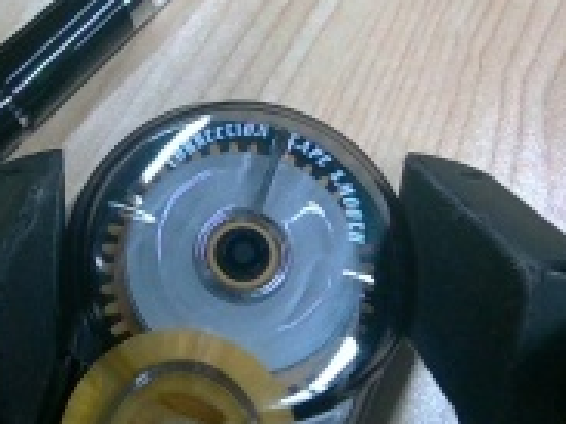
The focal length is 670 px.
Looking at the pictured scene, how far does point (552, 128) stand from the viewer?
0.422 feet

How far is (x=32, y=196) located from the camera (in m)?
0.08

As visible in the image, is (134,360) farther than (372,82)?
No

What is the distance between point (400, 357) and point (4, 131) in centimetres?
6.9

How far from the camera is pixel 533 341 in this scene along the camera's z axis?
0.08m

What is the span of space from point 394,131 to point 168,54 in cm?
4.3

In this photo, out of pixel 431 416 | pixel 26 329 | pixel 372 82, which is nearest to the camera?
pixel 26 329

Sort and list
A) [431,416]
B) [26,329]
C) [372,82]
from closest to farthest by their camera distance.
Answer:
[26,329], [431,416], [372,82]

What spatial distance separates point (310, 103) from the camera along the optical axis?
0.12 metres

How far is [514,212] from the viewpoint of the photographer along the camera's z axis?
0.09 m

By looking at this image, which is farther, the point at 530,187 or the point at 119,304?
the point at 530,187

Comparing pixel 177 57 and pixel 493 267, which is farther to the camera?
pixel 177 57

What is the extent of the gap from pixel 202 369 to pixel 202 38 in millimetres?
68

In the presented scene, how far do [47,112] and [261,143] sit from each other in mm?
42

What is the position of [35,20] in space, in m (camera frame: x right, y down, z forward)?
(-0.043, -0.033, 0.110)

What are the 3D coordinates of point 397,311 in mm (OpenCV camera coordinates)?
(14, 13, 91)

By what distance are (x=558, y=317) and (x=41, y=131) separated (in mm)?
83

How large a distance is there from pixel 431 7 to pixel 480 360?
0.254 feet

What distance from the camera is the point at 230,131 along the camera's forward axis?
0.295 feet

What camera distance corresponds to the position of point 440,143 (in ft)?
0.41

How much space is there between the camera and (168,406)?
7.7 centimetres

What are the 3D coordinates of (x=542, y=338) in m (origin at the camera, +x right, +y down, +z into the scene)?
(0.026, 0.013, 0.076)

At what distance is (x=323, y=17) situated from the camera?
13.0 centimetres
